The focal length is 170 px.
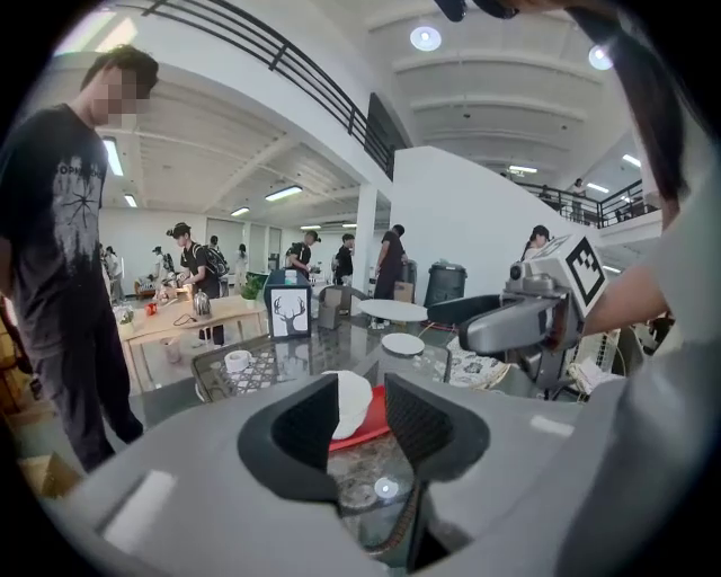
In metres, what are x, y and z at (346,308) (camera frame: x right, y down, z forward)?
(-0.170, 0.198, 1.796)

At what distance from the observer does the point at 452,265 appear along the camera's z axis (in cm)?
234.8

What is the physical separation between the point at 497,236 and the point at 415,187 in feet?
6.082

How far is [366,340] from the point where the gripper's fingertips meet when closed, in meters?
0.548

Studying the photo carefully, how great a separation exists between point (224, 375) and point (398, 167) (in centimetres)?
422.5

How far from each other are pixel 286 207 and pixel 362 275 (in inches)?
138.62

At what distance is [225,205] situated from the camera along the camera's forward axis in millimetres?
3938

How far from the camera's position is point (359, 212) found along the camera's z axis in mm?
2794

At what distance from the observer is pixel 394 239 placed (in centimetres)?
234.1

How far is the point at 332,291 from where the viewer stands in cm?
75.5

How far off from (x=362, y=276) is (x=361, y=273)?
62 mm

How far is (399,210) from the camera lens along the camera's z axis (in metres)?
3.332

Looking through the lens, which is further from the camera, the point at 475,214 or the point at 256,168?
the point at 475,214

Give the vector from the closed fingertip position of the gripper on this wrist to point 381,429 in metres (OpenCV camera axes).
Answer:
(0.025, 0.192, 0.137)

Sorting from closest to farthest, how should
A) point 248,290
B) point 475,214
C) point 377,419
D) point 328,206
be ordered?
point 377,419 < point 248,290 < point 475,214 < point 328,206

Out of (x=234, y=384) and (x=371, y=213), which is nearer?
(x=234, y=384)

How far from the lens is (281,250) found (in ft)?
18.973

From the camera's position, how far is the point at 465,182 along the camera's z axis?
102.49 inches

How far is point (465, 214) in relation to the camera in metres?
2.723

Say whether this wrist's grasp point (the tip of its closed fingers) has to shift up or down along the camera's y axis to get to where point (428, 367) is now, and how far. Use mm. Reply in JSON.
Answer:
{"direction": "down", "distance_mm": 185}

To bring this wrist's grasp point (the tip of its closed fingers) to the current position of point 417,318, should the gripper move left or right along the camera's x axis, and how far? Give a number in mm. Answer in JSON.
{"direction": "right", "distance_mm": 305}

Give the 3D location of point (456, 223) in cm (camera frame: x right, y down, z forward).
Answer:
(177.0, -124.1, 282.9)

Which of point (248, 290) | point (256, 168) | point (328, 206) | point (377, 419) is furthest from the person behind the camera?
point (328, 206)

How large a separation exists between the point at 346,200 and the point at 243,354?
13.845 ft

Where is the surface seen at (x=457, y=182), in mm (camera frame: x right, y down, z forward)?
(1825, -2064, 2675)

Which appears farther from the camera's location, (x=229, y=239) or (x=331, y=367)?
(x=229, y=239)

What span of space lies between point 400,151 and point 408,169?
52.8cm
